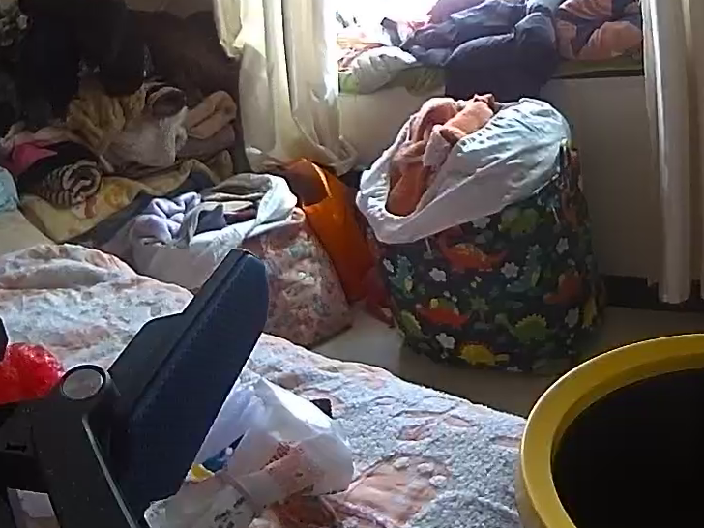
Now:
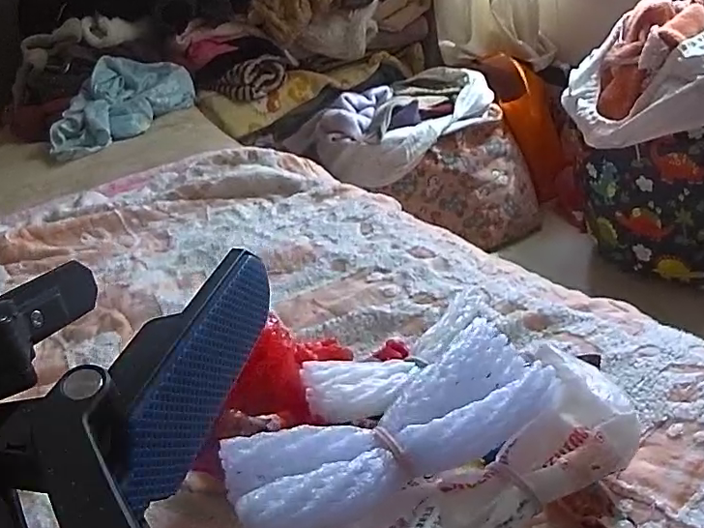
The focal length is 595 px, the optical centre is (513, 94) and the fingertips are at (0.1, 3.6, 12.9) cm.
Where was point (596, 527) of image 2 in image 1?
out of view
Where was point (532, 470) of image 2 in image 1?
[244, 474]
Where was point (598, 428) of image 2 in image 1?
[298, 443]
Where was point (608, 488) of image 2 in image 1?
[333, 506]
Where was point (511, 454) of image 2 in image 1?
[229, 462]
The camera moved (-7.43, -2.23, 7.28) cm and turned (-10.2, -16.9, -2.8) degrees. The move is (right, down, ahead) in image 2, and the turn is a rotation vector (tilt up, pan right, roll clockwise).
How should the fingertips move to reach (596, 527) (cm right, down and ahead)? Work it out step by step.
Match in image 1: out of view, so can't triangulate
Depth ≈ 22.7 cm
Right of the camera ≈ 4.0 cm
Down from the camera ≈ 20.8 cm
From the fingertips = (right, down, depth) - fingertips = (4.0, 20.8, 22.7) - (0.1, 3.6, 12.9) = (3.9, 17.2, 9.8) cm
Would closing now pinch that exact spot? no
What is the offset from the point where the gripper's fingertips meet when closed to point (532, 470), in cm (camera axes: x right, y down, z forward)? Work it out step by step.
Match in image 1: (244, 474)
Lens distortion: too large to triangulate
Depth ≈ 22.5 cm
Right of the camera ≈ 0.9 cm
Down from the camera ≈ 16.7 cm
From the fingertips = (right, down, depth) - fingertips = (0.9, 16.7, 22.5) - (0.1, 3.6, 12.9) = (0.8, 13.1, 9.6) cm
Would closing now pinch that exact spot? no
